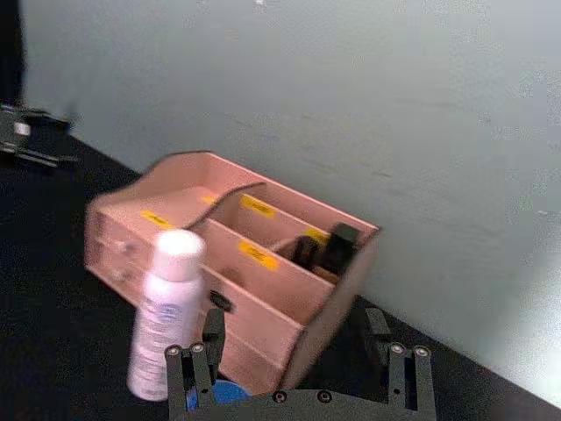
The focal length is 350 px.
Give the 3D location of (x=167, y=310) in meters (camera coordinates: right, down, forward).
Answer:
(-0.081, 0.073, 0.251)

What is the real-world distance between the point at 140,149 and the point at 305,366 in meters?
0.574

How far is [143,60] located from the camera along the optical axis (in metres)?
0.667

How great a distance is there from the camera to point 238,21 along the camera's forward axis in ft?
1.768

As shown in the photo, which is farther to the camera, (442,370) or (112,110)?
(112,110)

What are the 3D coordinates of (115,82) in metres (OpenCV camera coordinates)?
(-0.344, -0.272, 0.723)

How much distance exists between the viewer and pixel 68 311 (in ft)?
1.154

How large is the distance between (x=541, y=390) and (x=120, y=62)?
2.898ft

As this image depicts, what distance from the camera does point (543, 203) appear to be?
1.270 ft

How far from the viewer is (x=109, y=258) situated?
1.340 feet

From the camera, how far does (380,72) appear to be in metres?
0.445

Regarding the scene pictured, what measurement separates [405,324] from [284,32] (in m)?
0.451

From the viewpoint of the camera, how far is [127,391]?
0.293 m

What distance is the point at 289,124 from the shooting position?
53.1 centimetres

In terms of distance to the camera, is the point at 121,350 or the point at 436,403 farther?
the point at 436,403

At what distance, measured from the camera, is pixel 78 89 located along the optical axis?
796 mm

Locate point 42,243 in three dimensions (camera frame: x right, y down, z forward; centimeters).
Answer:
(-30.3, 4.2, 43.9)

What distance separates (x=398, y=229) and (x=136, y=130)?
558 mm

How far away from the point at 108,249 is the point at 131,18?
0.495 meters

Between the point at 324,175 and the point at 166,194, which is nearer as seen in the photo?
the point at 166,194

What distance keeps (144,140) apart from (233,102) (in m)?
0.247

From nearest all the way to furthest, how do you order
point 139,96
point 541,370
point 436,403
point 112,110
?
point 436,403, point 541,370, point 139,96, point 112,110

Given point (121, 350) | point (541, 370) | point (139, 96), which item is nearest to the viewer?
point (121, 350)
